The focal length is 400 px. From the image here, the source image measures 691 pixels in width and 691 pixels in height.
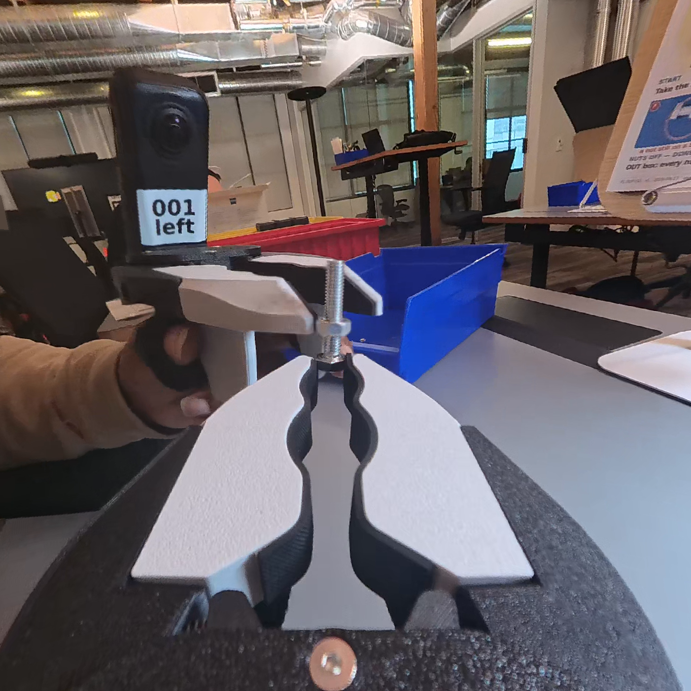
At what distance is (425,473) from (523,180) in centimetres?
594.1

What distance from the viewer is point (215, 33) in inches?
197.97

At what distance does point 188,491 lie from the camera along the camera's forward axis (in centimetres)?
7.5

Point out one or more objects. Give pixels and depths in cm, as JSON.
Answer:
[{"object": "upright bolt", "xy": [334, 292], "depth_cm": 12.2}, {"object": "grey table", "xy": [576, 476], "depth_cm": 27.3}, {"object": "small hex nut", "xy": [333, 326], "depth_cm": 12.4}]

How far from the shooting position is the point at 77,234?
9.388ft

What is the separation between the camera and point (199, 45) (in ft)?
17.431

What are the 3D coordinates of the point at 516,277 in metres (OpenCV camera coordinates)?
(1.571, -0.569, 3.829)

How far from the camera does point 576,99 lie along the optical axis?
72.50 inches

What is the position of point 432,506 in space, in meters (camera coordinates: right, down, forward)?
(0.016, 0.031, 0.073)

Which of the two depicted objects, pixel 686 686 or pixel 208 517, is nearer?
pixel 208 517

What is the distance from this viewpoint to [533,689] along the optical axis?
0.044m

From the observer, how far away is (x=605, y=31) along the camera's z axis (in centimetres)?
454.2

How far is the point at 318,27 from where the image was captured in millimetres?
5329

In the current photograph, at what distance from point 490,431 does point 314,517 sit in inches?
6.62

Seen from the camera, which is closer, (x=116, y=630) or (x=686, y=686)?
(x=116, y=630)

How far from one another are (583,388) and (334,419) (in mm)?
240

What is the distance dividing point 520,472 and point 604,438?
287 millimetres

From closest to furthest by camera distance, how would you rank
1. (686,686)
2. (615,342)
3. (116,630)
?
(116,630)
(686,686)
(615,342)
